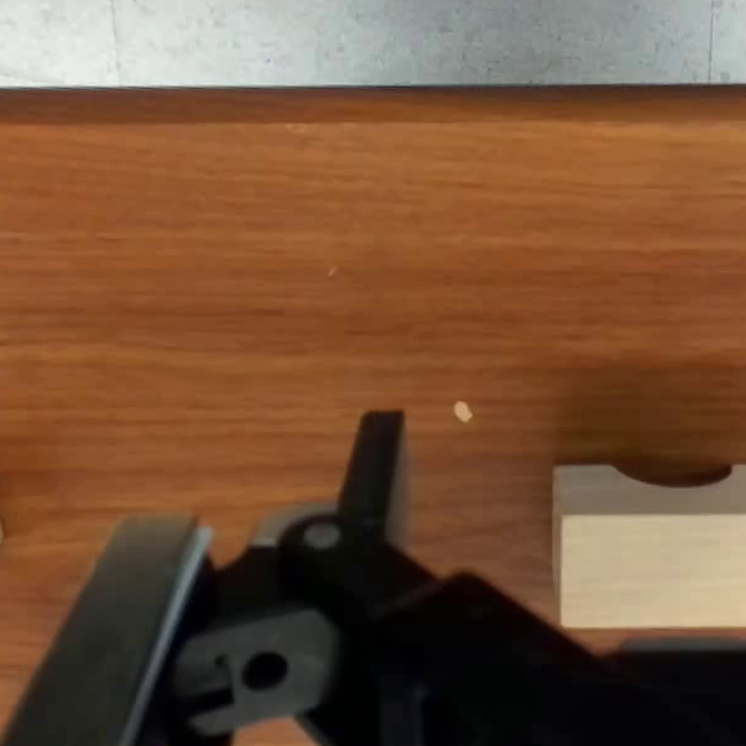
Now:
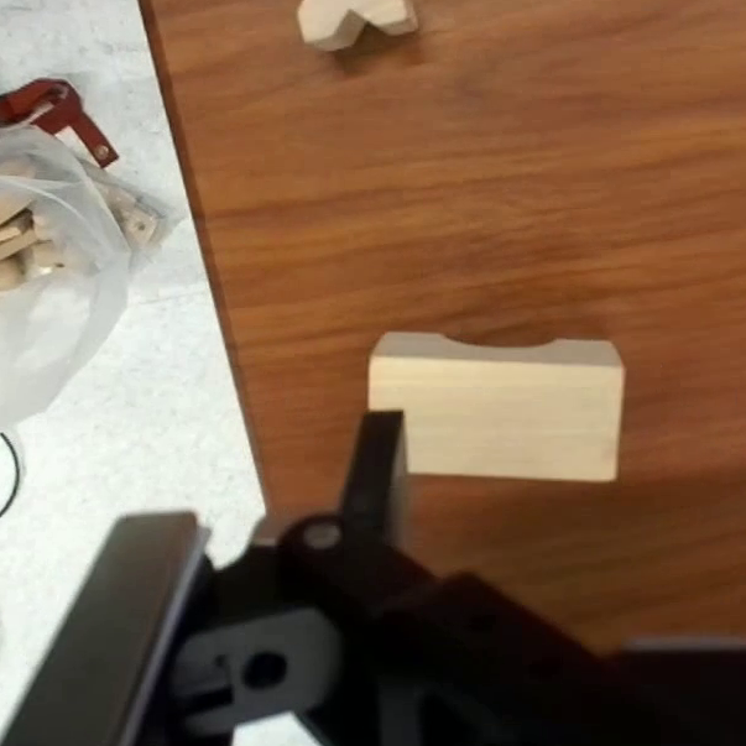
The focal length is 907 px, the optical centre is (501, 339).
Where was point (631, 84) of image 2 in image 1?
hidden
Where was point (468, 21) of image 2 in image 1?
[36, 546]
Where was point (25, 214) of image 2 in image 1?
out of view
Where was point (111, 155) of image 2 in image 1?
out of view
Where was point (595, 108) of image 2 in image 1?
hidden
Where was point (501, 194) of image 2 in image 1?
hidden
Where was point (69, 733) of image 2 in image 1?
on the gripper
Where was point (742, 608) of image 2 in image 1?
out of view
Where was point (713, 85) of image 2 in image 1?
hidden
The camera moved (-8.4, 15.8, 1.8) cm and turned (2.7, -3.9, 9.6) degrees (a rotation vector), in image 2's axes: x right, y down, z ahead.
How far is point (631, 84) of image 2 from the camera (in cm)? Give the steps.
Match in image 1: hidden, so can't triangulate
Estimated depth ≈ 22.0 cm
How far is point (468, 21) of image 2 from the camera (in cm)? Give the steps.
Match in image 1: (36, 546)
Lens distortion: small
Corrected for the turn = (36, 546) rotated by (-2.7, 3.9, -9.6) degrees = (149, 653)
Disparity in y = 653 − 21 = 632 px
Pixels from centre = 653 − 339 = 314 px
Depth = (focal length × move down − pixels from centre × move ahead) ÷ disparity = (907 × 15.8 − 314 × 1.8) ÷ 632 = (14330.6 − 565.2) ÷ 632 = 13765.4 ÷ 632 = 21.8 cm
